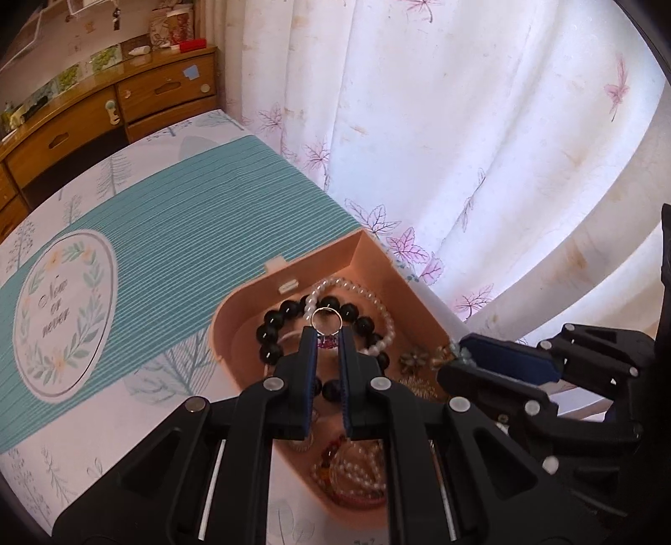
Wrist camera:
Operator: Where along the depth axis is the spot at pixel (176,166), counting from the camera? A rough figure will do.
Robot: 11 inches
Operator: does the spot at pixel (427,160) sit closer to the lens than the open peach jewelry box at pixel (369,268) does
(yes/no)
Robot: No
Operator: Hey, which is nearer the camera, the spot at pixel (363,431) or the spot at pixel (282,85)?
Robot: The spot at pixel (363,431)
Operator: Depth order question: does the spot at pixel (196,324) come after the spot at pixel (386,246) going away from the camera? (yes/no)
Robot: No
Operator: Where along the depth axis is the spot at pixel (383,394), counting from the camera? A rough figure will do.
Robot: 3 inches
Operator: Give an estimate of the distance between the spot at pixel (383,394) and the open peach jewelry box at pixel (369,268). A rough figure will do.
Robot: 5 inches
